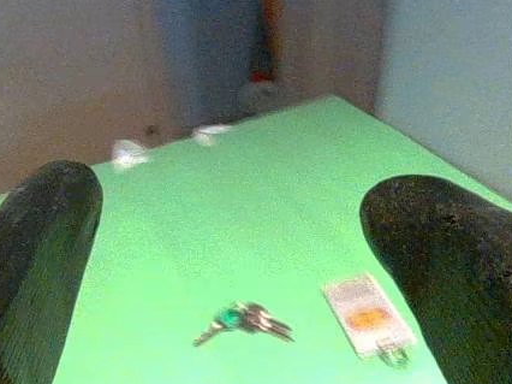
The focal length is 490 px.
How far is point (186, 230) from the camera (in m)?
0.53
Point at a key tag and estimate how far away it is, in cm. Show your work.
Position in the image: (375, 329)
Endpoints: (348, 279), (399, 368)
Size in pixels = √((399 - 348)² + (368 - 279)²) = 103 px
True size ≈ 8.5 cm
Distance = focal length · true size / size in pixels = 490 · 8.5 / 103 = 40.4 cm
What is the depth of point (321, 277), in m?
0.45
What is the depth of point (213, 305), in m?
0.44
